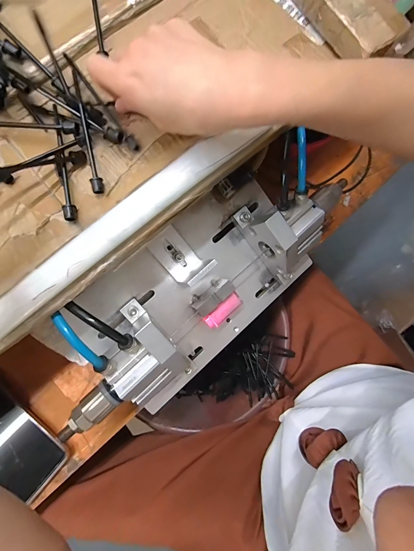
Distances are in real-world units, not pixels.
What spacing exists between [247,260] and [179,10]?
26.4 centimetres

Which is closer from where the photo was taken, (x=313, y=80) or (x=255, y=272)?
(x=313, y=80)

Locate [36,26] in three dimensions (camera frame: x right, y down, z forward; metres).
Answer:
(-0.151, -0.220, 0.251)

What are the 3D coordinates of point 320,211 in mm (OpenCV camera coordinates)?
(123, -69, 308)

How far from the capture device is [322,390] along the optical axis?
0.43 m

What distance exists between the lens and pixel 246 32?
0.28 meters

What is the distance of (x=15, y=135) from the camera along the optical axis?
0.827 ft

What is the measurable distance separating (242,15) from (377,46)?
0.433 ft

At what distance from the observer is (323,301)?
0.52m

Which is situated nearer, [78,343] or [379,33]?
[78,343]

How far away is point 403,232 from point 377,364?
1.10 meters

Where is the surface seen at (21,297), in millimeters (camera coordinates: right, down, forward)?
(-141, 17, 216)

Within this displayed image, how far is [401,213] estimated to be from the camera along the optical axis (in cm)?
124.6

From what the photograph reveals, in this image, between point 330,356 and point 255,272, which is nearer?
point 255,272

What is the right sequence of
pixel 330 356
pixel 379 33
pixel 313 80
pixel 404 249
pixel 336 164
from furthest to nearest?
pixel 404 249, pixel 330 356, pixel 336 164, pixel 379 33, pixel 313 80

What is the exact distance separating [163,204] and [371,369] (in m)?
0.42

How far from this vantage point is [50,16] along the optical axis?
25.6cm

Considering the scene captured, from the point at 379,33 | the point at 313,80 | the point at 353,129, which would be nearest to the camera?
the point at 313,80

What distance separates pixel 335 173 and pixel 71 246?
0.38 metres

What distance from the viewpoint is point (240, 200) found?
35.0 centimetres

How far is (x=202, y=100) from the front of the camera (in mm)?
191

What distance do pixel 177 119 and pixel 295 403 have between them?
42.2 cm

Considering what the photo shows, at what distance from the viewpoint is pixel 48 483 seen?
32.5 centimetres
